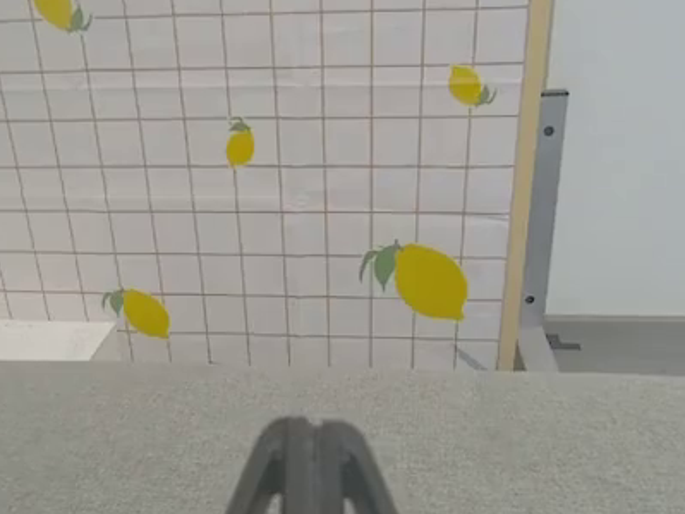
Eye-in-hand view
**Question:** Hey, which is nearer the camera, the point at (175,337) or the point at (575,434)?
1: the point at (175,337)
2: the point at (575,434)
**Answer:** 2

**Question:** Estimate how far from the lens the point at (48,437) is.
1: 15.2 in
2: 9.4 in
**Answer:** 1

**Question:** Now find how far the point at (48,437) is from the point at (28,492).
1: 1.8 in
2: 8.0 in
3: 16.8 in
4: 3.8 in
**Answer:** 1

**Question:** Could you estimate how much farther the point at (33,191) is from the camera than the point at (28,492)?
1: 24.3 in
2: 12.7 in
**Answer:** 1

